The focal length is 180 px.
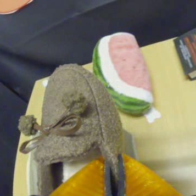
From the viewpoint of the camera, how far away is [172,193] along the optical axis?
0.264 ft

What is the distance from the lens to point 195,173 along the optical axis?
1.032ft

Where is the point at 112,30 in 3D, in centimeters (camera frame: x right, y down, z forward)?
(5.7, -32.4, 69.4)

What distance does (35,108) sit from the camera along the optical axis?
2.299 feet

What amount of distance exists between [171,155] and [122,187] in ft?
1.079

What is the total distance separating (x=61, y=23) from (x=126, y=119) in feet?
1.695

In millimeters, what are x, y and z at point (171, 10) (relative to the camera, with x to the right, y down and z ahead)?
(290, -404, 591)

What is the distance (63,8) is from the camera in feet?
2.005

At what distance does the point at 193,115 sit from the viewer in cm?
39.5

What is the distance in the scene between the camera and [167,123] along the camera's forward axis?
422mm

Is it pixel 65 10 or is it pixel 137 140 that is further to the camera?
pixel 65 10

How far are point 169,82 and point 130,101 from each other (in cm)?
16.7

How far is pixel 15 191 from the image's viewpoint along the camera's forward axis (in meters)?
0.484

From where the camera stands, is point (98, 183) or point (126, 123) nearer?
point (98, 183)

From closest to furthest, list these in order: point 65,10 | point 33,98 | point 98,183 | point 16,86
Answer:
point 98,183 < point 65,10 < point 33,98 < point 16,86

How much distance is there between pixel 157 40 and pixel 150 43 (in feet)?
0.115

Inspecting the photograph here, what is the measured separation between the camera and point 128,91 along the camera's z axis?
411 millimetres
